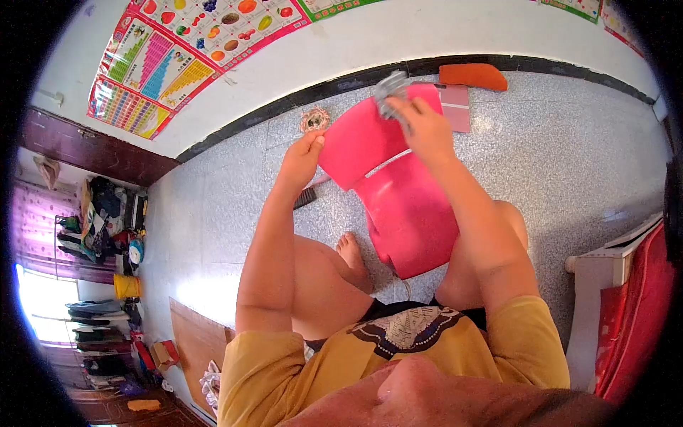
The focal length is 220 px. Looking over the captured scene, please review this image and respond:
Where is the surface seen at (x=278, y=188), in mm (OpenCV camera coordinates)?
(-111, -34, 351)

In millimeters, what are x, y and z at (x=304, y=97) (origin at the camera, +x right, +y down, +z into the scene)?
(-195, -543, 957)

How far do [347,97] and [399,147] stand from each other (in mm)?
606

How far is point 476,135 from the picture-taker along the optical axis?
28.41 inches

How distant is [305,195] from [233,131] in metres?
0.681

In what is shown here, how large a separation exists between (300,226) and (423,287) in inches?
21.81

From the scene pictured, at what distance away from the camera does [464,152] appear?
2.403 feet

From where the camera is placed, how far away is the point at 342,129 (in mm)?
399

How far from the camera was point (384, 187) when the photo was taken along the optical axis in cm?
57.8

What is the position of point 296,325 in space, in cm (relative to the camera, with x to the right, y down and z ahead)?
(-9.7, 23.4, 39.0)

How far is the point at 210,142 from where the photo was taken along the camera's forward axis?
3.856 ft

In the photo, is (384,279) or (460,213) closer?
(460,213)

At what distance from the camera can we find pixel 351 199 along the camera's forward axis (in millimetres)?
866

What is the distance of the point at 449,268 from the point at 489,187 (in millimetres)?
435

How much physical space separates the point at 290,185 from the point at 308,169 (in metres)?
0.044

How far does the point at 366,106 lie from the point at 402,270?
40.2 centimetres

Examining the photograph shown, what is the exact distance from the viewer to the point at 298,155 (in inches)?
14.33

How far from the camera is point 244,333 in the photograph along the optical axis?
264mm

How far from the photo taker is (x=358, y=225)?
33.13 inches
